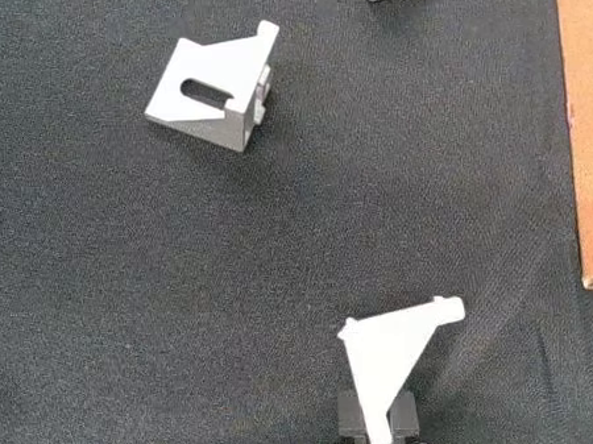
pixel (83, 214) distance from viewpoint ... 19.7 cm
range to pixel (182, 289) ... 19.5 cm
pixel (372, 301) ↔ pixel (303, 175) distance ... 5.7 cm
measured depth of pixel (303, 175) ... 21.1 cm
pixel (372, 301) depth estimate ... 20.3 cm
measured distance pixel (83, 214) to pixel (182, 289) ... 4.6 cm
